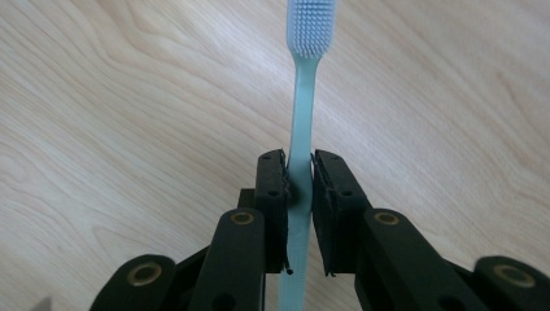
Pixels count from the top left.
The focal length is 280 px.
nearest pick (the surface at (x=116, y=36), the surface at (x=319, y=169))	surface at (x=319, y=169)
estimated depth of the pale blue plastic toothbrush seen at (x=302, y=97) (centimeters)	9.5
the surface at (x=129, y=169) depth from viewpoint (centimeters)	17.4
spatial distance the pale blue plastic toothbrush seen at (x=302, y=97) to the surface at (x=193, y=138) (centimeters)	9.8
